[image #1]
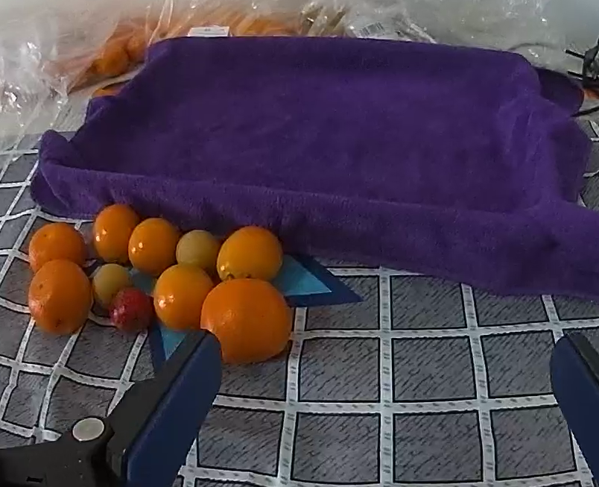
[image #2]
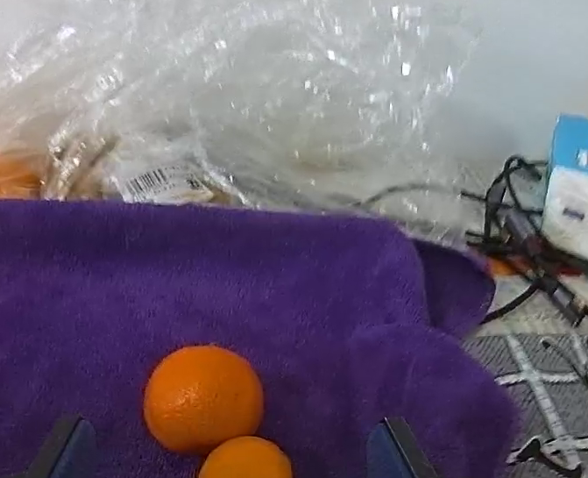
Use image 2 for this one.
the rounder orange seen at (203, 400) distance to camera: 17.2 cm
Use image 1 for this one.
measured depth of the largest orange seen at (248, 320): 20.0 cm
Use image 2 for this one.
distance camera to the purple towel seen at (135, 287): 26.5 cm
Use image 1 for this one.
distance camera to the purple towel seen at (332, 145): 31.7 cm
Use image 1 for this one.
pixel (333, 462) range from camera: 17.7 cm
